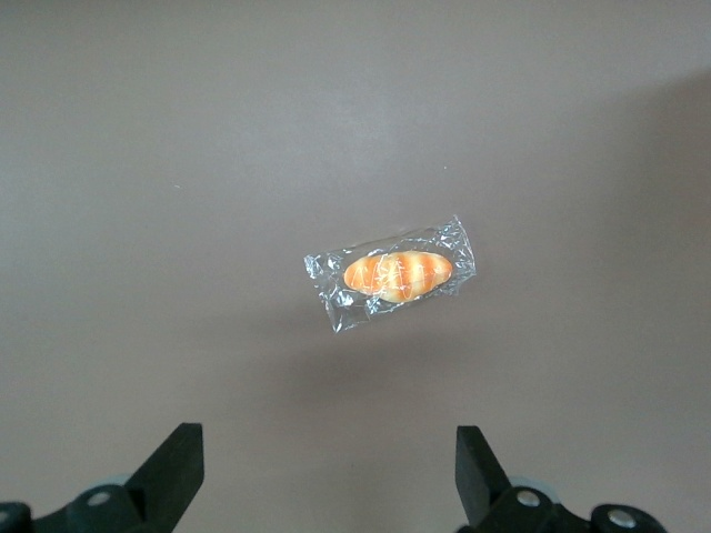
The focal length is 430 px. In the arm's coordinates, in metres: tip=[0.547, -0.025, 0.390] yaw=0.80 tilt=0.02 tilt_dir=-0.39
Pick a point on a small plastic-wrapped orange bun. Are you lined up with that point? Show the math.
Small plastic-wrapped orange bun: at (394, 274)
Spot straight below the gripper: (345, 259)
Error right in the image ≈ 0.059 m
Error up in the image ≈ -0.015 m
Image right, in the arm's axes = (cos(yaw), sin(yaw)) = (cos(0.80), sin(0.80)) = (0.697, 0.717)
Image up, in the arm's axes = (-sin(yaw), cos(yaw)) = (-0.717, 0.697)
Move = error right × image right + error up × image up = 0.059 × (0.697, 0.717) + (-0.015) × (-0.717, 0.697) = (0.052, 0.032) m
Goal = tip + move = (0.547, -0.025) + (0.052, 0.032) = (0.599, 0.007) m
Length of the move = √(0.052² + 0.032²) = 0.061 m
Lined up (within 0.02 m)? 0.061 ≥ 0.02, so no
